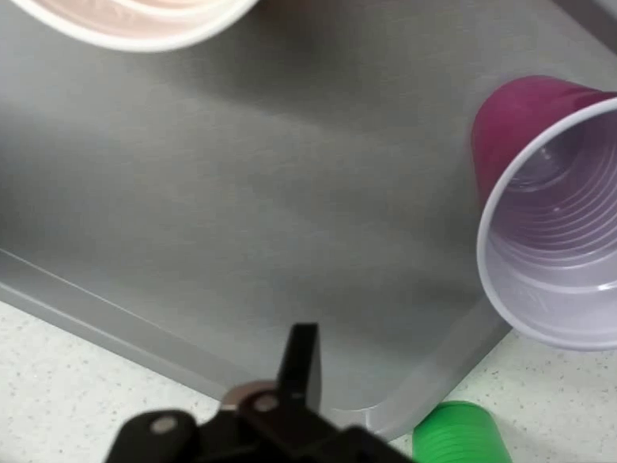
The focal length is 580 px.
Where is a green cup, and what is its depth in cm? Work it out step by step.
Pixel: (459, 438)
Opposite edges: (412, 444), (499, 431)
Size in the image = sqrt((499 - 412)^2 + (444 - 431)^2) = 88 px
Real size ≈ 5.7 cm
Distance from the camera = focal length * real size / size in the image = 580 * 5.7 / 88 = 37.6 cm
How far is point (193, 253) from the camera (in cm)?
32.5
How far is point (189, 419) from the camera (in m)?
0.11
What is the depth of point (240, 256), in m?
0.33
